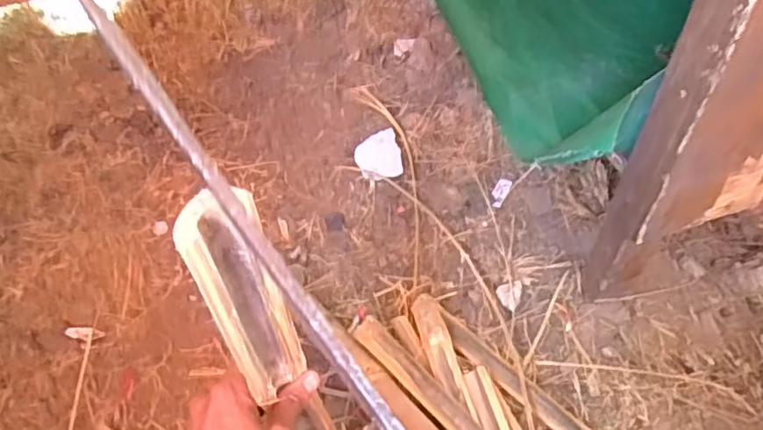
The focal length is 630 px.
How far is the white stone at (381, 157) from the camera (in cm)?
93.5
